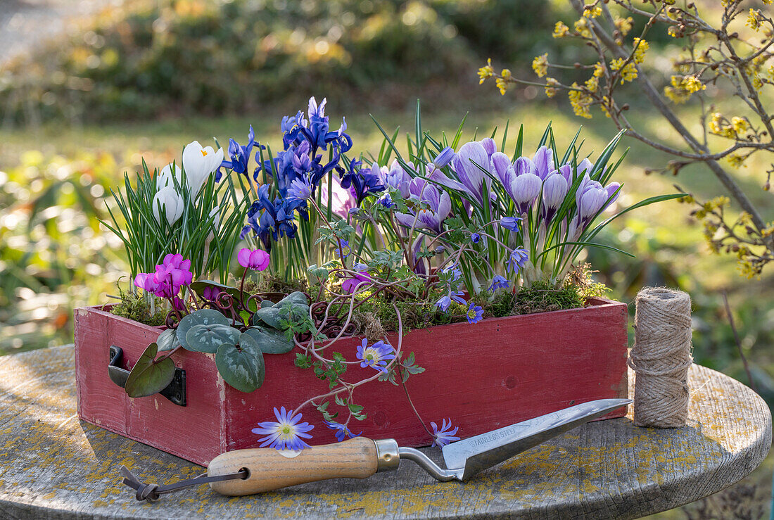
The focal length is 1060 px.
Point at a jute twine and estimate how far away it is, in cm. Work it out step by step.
Pixel: (661, 357)
Endpoints: (661, 426), (663, 288)
Size in the image = √((663 - 661)² + (426 - 288)²) = 138 px
Real size ≈ 10.8 cm
Depth = focal length · real size / size in the image = 1060 · 10.8 / 138 = 83.0 cm
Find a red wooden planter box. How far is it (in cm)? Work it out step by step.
Pixel: (447, 385)
Endpoints: (79, 400), (625, 362)
Size in the image = √((625 - 79)² + (400 - 362)²) = 547 px
Real size ≈ 42.9 cm
Depth = focal length · real size / size in the image = 1060 · 42.9 / 547 = 83.1 cm
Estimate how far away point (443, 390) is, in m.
0.824
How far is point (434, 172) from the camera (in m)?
0.838
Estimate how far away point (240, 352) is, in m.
0.739
